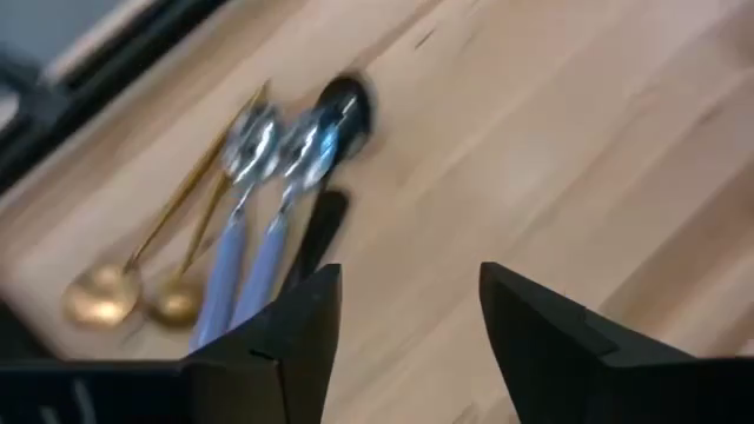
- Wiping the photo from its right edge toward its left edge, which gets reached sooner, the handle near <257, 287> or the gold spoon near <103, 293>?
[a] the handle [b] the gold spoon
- a
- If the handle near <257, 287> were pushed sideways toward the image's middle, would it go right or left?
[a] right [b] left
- a
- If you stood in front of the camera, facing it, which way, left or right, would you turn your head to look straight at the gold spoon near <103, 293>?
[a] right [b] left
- a
